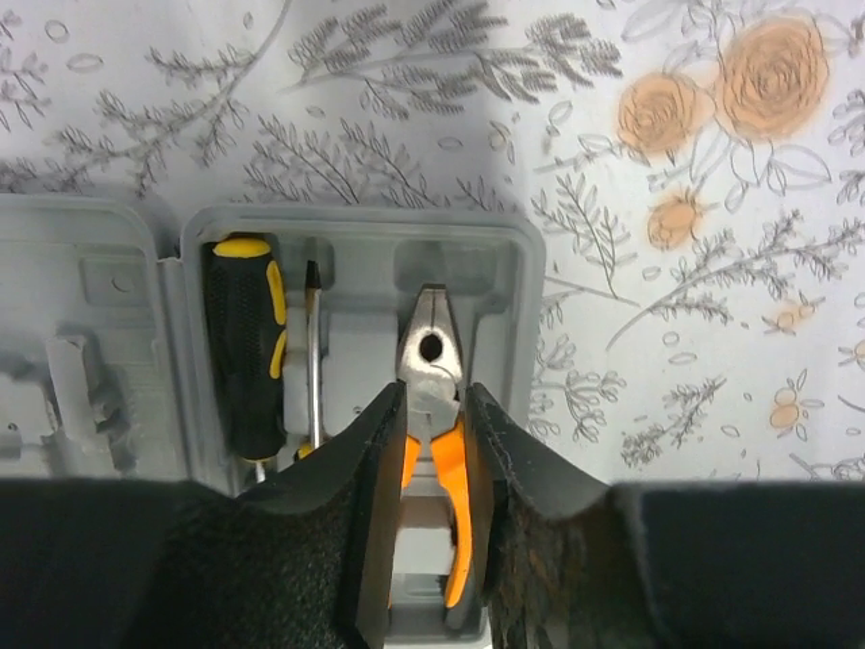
Query: Suppose the arm on whichever side of the frame is closer handles the black-and-yellow screwdriver at (242, 344). Is that the left-side arm?
Result: yes
Query: Imagine arms parked at each side of the frame. Which arm, right or left, would need to stretch less to reach the black-and-yellow screwdriver at (242, 344)?
Result: left
